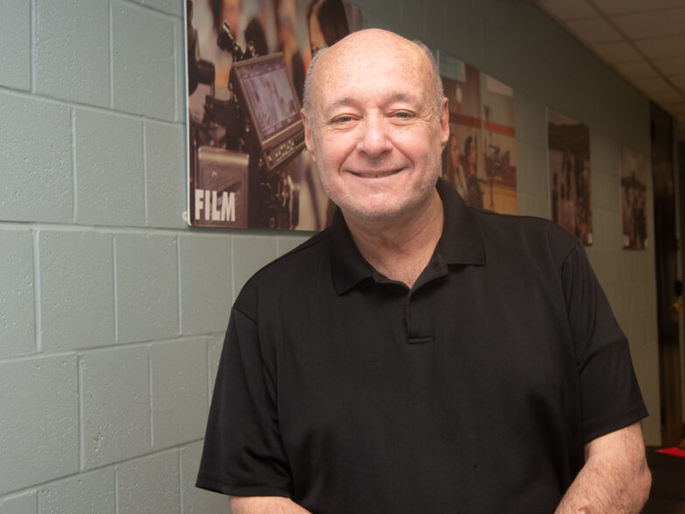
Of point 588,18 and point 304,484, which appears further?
point 588,18

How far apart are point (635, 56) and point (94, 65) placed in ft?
15.5

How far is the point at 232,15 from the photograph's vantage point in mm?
2123

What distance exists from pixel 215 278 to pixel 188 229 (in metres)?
0.17

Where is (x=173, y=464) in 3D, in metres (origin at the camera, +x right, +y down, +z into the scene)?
(-0.41, 0.50, 1.95)

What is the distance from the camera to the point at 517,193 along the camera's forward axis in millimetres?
4156

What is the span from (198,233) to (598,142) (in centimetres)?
430

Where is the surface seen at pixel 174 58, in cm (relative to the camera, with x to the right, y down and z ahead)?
(-41, -48, 196)

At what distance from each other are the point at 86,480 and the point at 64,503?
0.23 feet

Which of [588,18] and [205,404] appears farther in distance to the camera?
[588,18]

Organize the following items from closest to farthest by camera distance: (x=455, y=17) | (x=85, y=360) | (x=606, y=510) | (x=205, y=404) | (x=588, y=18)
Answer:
(x=606, y=510) → (x=85, y=360) → (x=205, y=404) → (x=455, y=17) → (x=588, y=18)

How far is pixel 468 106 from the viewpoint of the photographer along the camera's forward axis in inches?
141

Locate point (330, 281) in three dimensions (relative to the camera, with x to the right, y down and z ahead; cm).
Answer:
(-2, 4, 129)

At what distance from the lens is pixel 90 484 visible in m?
1.71

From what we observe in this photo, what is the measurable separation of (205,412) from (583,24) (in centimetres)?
376

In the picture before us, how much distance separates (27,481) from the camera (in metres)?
1.56

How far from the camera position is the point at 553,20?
4.78 m

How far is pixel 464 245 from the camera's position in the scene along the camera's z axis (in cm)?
128

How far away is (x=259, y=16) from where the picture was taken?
2224mm

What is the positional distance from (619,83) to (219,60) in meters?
4.83

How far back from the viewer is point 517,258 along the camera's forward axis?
127 centimetres

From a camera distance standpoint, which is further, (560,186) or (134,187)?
(560,186)

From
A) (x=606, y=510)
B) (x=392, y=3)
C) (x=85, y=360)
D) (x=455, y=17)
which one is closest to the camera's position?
(x=606, y=510)
